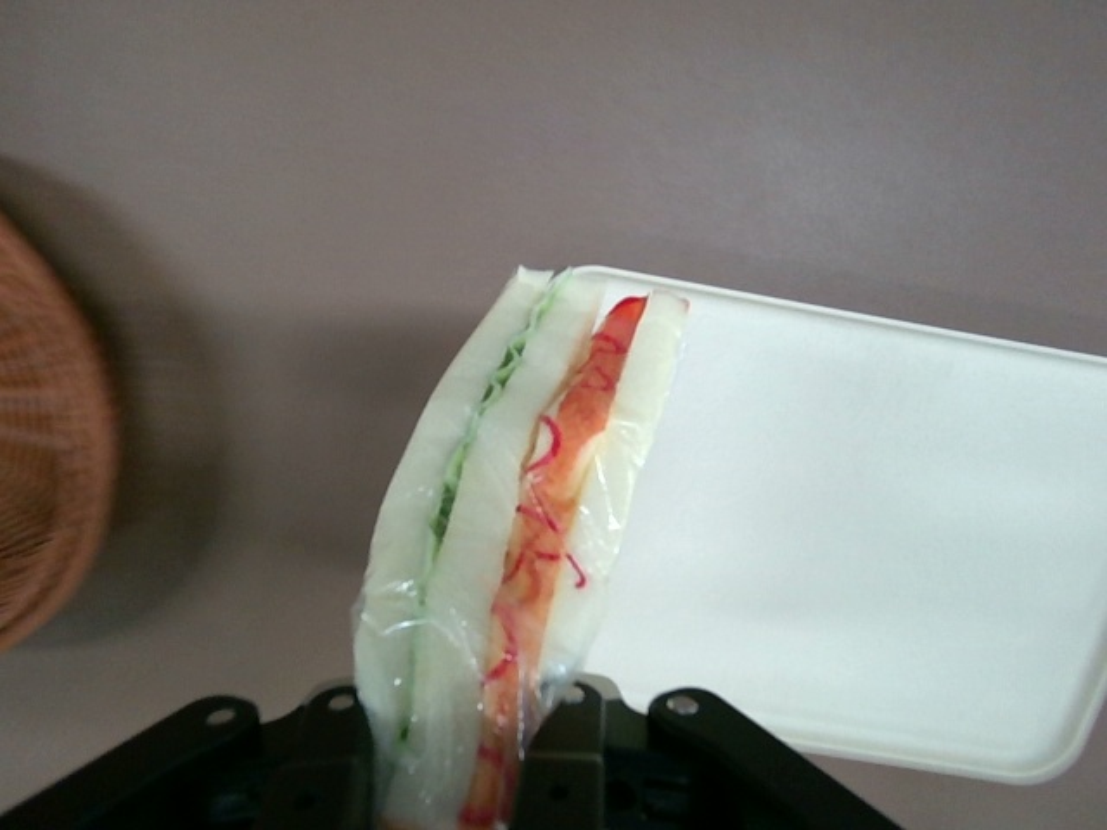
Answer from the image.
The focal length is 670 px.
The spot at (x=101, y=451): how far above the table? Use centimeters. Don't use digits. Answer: Five centimetres.
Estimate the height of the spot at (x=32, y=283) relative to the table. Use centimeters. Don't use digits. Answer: Six centimetres.
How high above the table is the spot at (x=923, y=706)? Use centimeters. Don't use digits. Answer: Zero centimetres.
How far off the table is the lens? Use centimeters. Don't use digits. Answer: Thirty-seven centimetres.
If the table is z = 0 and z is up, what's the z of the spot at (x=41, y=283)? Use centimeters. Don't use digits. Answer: Five centimetres.
